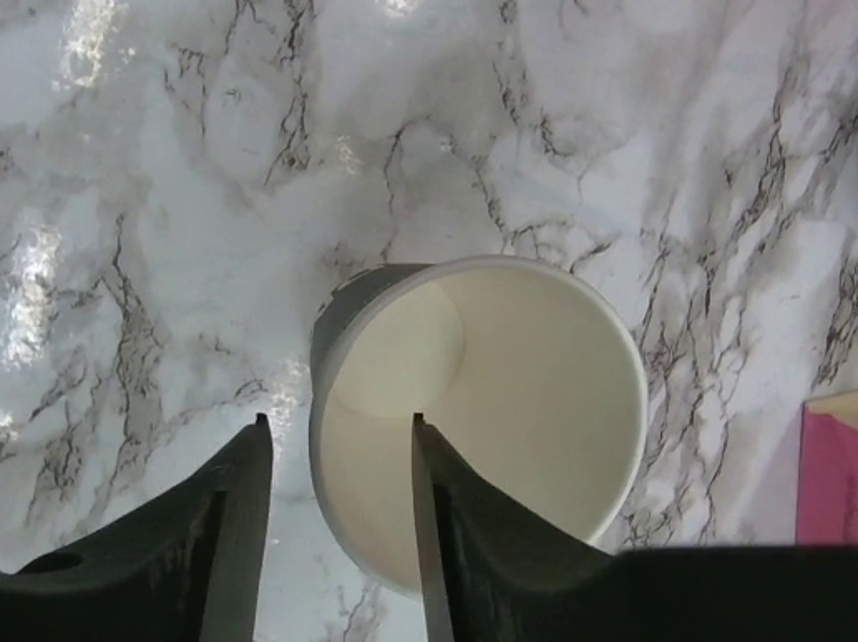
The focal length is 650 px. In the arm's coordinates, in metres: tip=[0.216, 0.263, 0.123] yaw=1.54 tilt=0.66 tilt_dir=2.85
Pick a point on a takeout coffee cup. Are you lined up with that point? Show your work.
Takeout coffee cup: at (495, 403)
Where the gripper would land if it went straight down: (293, 341)
Offset right in the image ~ 0.064 m
Offset up in the image ~ -0.015 m
Image right, in the arm's axes = (cos(yaw), sin(yaw)) = (cos(1.54), sin(1.54)) = (0.031, 1.000)
Image up, in the arm's axes = (-sin(yaw), cos(yaw)) = (-1.000, 0.031)
Move = offset right * image right + offset up * image up = 0.064 * (0.031, 1.000) + (-0.015) * (-1.000, 0.031) = (0.017, 0.064) m
Goal = tip + move = (0.216, 0.263) + (0.017, 0.064) = (0.233, 0.327) m
Length of the move = sqrt(0.017**2 + 0.064**2) = 0.066 m
Lined up (within 0.02 m)? 0.066 >= 0.02, so no
